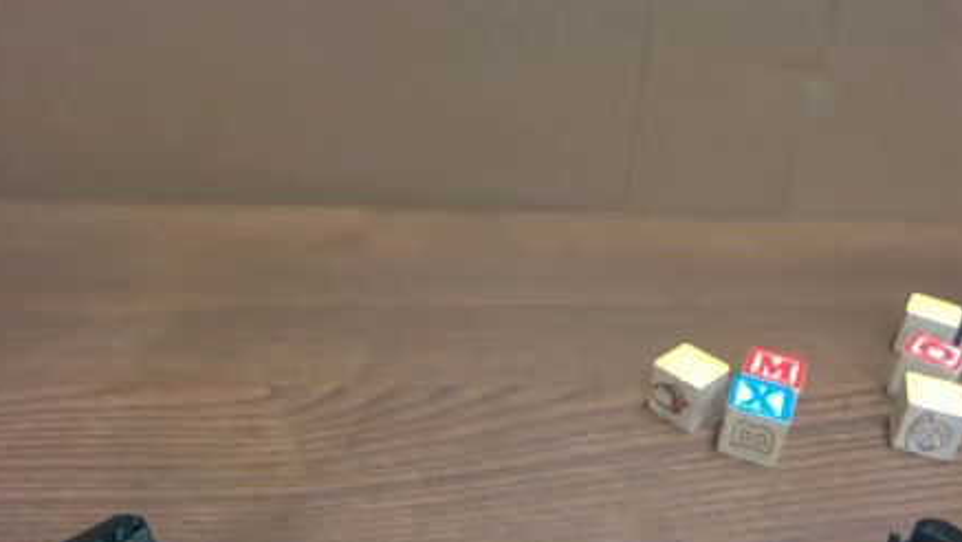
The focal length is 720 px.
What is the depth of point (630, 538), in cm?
31.3
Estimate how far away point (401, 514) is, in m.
0.317
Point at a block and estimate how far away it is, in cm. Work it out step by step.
Position in the image: (930, 415)
Edge pixels: (922, 452), (940, 380)
Size in the image = √((940 - 922)² + (452 - 380)²) = 74 px
Physical size ≈ 3.9 cm
Distance = focal length × physical size / size in the image = 720 × 3.9 / 74 = 37.9 cm
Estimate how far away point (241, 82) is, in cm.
56.8
